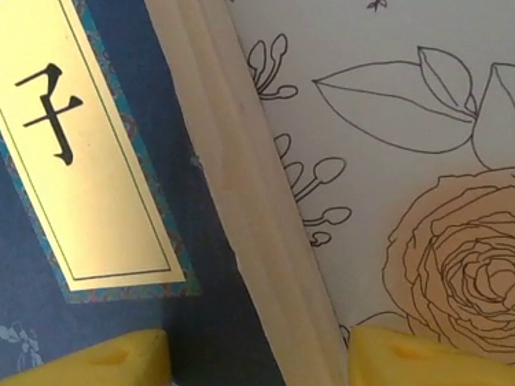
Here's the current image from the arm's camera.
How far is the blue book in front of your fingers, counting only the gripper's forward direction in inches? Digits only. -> 0.8
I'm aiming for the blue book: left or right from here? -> left
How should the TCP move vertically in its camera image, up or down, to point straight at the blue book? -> up
